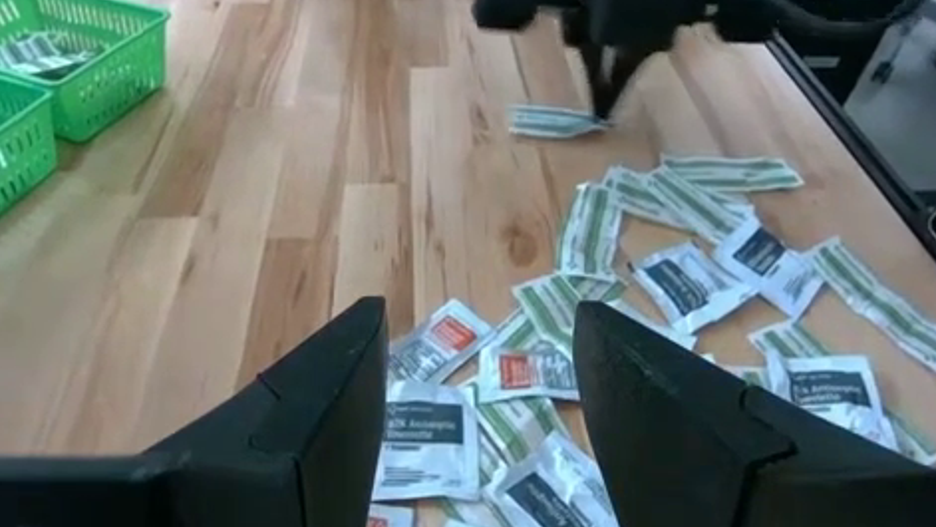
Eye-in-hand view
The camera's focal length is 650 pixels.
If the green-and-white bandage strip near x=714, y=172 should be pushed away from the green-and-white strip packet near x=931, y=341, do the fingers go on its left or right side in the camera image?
right
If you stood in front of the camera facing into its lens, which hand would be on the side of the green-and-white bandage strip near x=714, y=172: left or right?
left
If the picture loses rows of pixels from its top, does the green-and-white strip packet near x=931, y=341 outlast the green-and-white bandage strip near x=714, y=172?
yes
